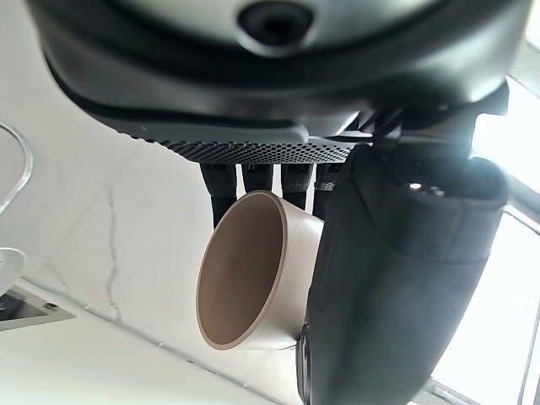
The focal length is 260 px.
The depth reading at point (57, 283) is 22.4 in.
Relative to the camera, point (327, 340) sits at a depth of 2.9 in.
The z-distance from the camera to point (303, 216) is 4.6 in.
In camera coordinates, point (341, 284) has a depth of 2.6 in.
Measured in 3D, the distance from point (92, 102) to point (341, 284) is 3.0 in.
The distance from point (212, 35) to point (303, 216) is 3.2 in.
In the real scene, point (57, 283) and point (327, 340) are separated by 28.4 in, point to point.
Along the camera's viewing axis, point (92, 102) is 2.4 in out.
